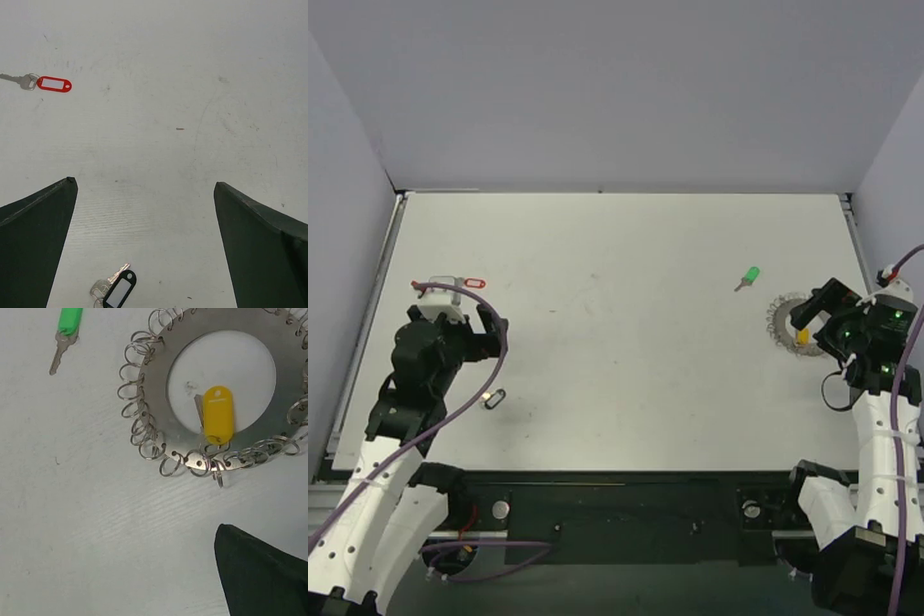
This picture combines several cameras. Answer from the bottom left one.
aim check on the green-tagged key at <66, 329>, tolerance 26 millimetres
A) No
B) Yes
A
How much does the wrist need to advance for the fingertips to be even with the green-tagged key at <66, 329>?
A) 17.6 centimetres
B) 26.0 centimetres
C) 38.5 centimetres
B
